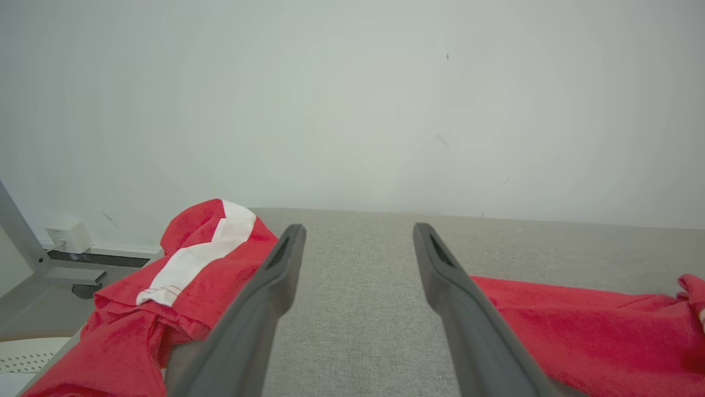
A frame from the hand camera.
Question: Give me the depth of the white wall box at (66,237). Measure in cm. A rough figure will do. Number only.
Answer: 77

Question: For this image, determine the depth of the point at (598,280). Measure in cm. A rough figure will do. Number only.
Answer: 29

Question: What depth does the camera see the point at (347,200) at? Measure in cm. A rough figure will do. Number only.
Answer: 65

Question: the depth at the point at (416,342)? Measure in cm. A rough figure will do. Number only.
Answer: 23

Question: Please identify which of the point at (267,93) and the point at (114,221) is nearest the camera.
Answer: point at (267,93)

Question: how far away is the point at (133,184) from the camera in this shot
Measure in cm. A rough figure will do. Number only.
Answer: 69

